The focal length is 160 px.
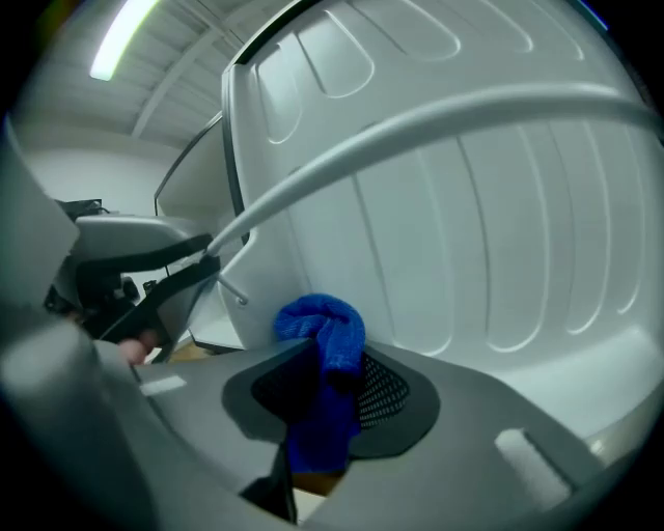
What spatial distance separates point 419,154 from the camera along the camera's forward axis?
0.07m

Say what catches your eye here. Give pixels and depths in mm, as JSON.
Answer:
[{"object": "bunched blue cloth", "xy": [324, 333], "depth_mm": 99}]

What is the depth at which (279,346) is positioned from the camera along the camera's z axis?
0.08 meters

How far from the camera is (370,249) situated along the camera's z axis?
93mm

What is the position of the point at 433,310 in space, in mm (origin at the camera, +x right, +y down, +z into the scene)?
(59, 29, 83)

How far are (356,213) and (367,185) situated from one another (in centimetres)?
1.8

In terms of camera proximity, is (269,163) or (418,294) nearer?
(418,294)

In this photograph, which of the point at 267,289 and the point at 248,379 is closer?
the point at 248,379

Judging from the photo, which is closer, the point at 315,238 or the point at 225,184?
the point at 315,238

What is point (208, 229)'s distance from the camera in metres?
0.43

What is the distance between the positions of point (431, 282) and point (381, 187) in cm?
6.1

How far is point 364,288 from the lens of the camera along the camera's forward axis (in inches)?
4.03

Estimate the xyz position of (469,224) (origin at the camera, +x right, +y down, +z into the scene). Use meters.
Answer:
(0.067, -0.019, 0.063)

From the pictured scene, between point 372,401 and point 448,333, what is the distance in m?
0.06

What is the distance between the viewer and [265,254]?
108 millimetres

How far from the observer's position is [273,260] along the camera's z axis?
11.2cm

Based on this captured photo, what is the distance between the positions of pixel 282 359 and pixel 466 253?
11.0 centimetres

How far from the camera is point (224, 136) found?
0.386 ft
